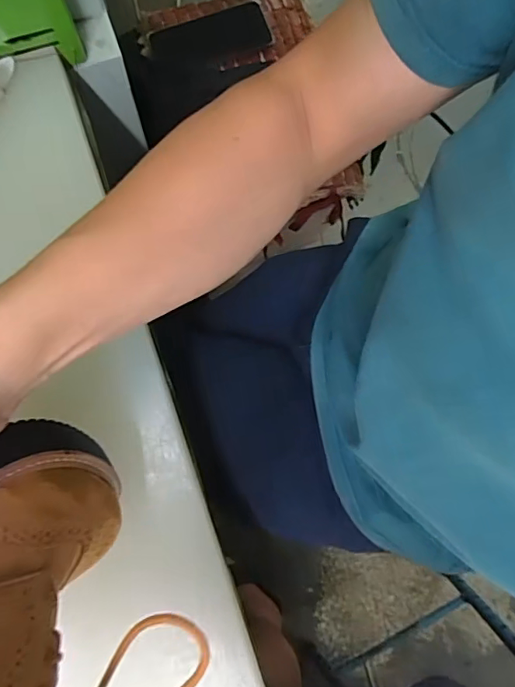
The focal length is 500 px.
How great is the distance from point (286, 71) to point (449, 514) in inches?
10.50

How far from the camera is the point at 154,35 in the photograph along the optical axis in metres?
0.64

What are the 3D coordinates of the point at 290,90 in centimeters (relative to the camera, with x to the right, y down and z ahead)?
(1.9, -14.9, 27.9)

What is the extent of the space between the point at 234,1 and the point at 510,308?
2.115ft

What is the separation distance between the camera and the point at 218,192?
26.7 centimetres

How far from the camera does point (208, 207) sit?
265 millimetres

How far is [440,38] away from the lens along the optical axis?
0.22 metres

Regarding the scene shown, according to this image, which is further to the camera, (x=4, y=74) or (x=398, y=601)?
(x=398, y=601)

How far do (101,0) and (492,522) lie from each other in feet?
1.69

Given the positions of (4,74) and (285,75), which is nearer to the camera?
(285,75)

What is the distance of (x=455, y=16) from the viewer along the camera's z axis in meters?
0.21

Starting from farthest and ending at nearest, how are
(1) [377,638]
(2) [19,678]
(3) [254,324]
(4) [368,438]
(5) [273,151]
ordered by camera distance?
(1) [377,638], (3) [254,324], (4) [368,438], (5) [273,151], (2) [19,678]

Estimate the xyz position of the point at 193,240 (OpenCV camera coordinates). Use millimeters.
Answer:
(-35, -57, 264)

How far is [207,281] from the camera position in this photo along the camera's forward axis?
29.2 centimetres

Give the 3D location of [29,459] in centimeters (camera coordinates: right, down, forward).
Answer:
(-11.1, 5.4, 24.6)

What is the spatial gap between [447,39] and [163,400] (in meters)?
0.29

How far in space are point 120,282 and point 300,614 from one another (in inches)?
39.68

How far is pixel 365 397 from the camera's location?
330mm

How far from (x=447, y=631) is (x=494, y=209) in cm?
109.0

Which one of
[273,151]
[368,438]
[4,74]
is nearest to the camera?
[273,151]

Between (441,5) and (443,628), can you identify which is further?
(443,628)

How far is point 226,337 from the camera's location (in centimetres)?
51.2

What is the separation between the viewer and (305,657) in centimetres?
100.6
